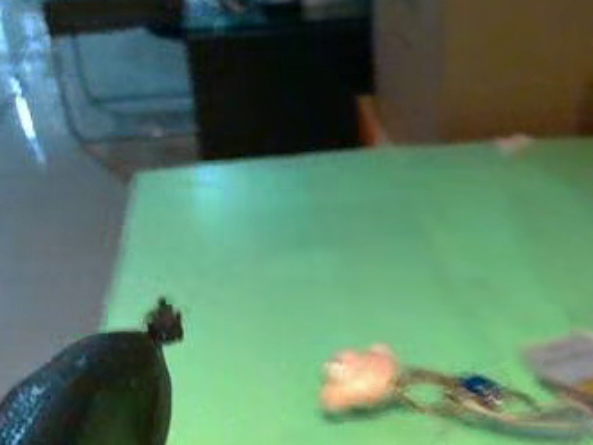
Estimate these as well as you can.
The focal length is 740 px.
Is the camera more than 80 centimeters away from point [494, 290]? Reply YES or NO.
NO
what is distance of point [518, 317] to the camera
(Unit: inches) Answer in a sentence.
In this image, the depth of point [518, 317] is roughly 16.4 inches.
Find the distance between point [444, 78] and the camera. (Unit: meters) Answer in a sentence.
Point [444, 78] has a depth from the camera of 0.688 meters.
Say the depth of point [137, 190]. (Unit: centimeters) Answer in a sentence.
Relative to the camera, point [137, 190] sits at a depth of 60.7 centimeters.
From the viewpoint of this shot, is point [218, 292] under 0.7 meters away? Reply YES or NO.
YES
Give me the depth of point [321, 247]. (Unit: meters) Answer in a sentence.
Point [321, 247] sits 0.504 meters from the camera.
